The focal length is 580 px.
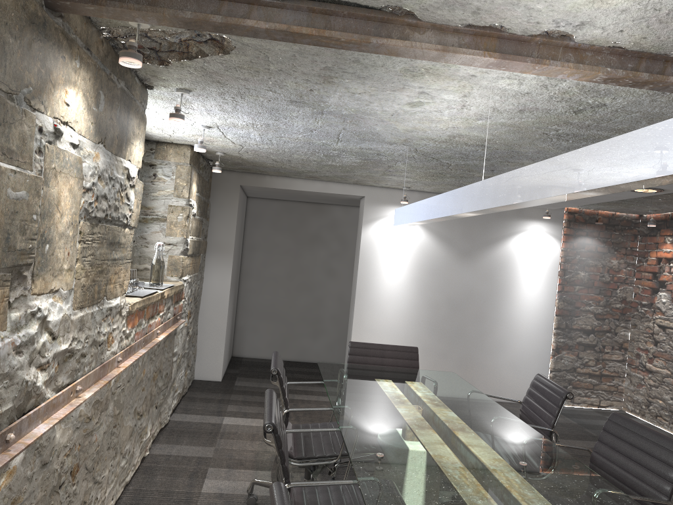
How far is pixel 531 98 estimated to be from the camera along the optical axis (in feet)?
8.14

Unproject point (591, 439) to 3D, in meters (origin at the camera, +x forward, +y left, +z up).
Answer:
(5.12, -2.24, -1.64)

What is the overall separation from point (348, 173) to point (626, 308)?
2.69m

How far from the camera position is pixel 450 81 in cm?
236

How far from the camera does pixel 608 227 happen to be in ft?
17.8

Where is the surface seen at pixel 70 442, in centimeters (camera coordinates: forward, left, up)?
(228, 104, -74)

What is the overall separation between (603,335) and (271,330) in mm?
3842

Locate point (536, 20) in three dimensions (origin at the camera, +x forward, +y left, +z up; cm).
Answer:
(170, -58, 68)

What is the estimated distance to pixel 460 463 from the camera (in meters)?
2.09

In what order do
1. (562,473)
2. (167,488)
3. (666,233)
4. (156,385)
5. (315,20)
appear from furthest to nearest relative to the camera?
(666,233) > (156,385) > (167,488) > (562,473) > (315,20)

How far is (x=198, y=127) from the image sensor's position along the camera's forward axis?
3840 mm

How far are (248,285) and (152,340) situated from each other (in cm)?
383

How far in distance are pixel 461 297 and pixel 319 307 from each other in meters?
1.98

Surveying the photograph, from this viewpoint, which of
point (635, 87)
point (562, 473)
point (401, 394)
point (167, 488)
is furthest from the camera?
point (167, 488)

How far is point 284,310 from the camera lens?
7.37 metres

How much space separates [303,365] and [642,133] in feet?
20.6

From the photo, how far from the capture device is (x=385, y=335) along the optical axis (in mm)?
6113

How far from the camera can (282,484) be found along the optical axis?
1445mm

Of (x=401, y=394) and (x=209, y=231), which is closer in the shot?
(x=401, y=394)

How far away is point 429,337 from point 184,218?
2.93m

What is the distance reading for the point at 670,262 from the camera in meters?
4.53

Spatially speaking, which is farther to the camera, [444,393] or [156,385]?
[156,385]

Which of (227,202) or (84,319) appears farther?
(227,202)
